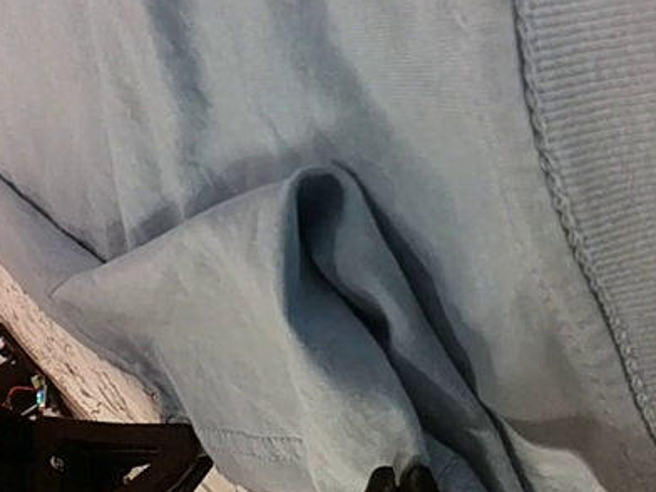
(1) what is distance of the point at (390, 263) to the camera
Write numbers in words.
Solution: Ninety-five millimetres.
(2) If you stretched a string from the point at (126, 42) straight to the point at (357, 124), how long would it be? Write numbers in words.
Solution: Sixty-six millimetres.
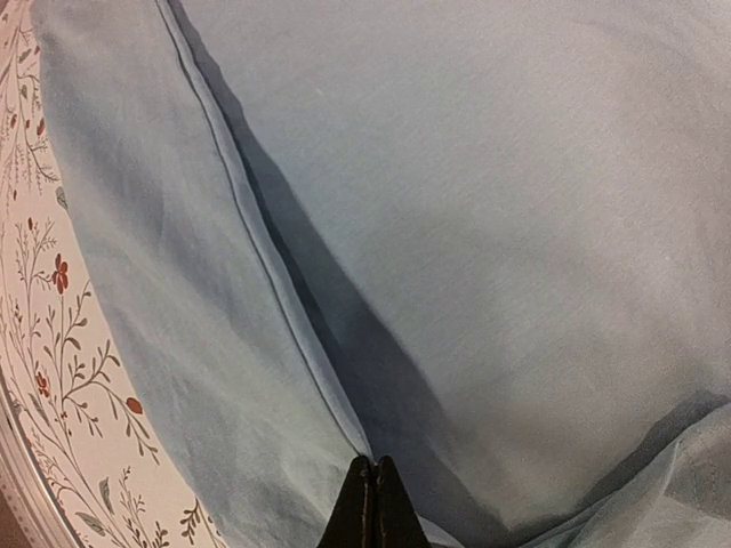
(3) what is distance of the point at (336, 461) to the camera
Write numbers in words.
Solution: One hundred thirteen millimetres.
(4) If you stretched a string from the point at (336, 461) straight to the point at (563, 144), how long would it be? Write numbers in words.
Solution: One hundred eighteen millimetres.
